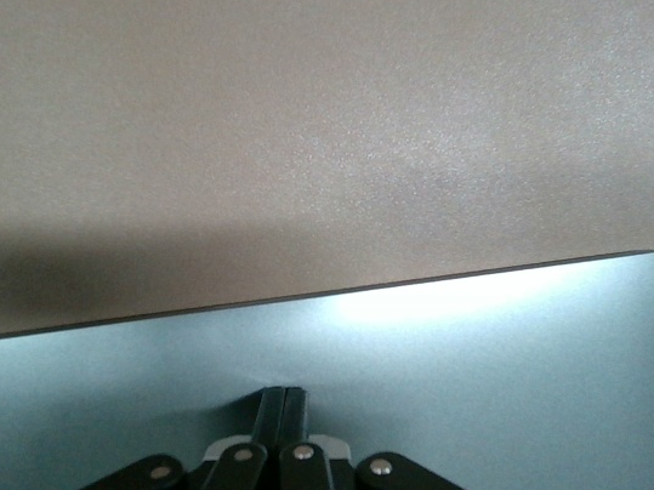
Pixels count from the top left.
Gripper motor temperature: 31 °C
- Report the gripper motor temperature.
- 31 °C
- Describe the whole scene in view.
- A plain, slightly glittery brownish-grey surface fills the upper part of the view, and a smooth blue-grey surface lies below it, with a dark slanted edge between them. A bright patch of light shines on the blue-grey surface near the right. Black gripper fingers with silvery screws reach in from the bottom.
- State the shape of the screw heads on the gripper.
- The screw heads are round.
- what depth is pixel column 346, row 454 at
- Approx. 15.2 cm
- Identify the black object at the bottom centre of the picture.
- It is the robot's gripper, with its two fingers close together.
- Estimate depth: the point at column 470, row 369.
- Approx. 17.3 cm
